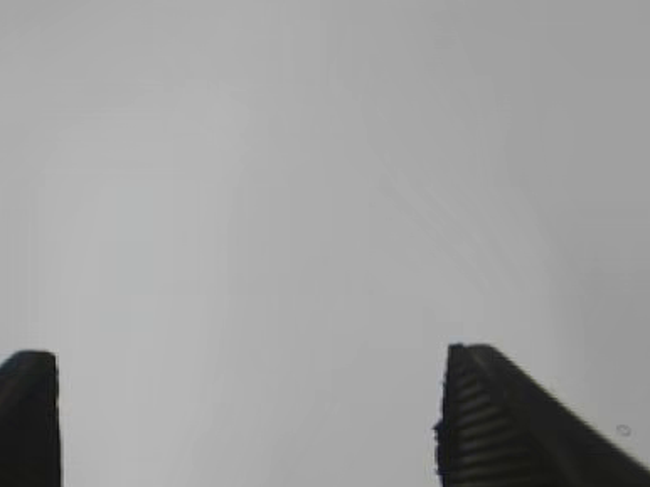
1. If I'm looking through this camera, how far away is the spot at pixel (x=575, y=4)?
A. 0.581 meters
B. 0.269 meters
A
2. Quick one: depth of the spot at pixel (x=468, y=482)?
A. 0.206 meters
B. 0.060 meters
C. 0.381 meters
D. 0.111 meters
D
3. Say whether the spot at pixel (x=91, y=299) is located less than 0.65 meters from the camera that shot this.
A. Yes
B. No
A
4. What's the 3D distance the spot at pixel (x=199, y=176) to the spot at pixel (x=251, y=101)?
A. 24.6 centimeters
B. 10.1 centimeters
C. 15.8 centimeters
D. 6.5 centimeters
D
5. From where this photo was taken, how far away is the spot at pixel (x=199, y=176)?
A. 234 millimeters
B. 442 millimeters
B
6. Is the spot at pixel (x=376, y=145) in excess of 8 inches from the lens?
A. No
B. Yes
B
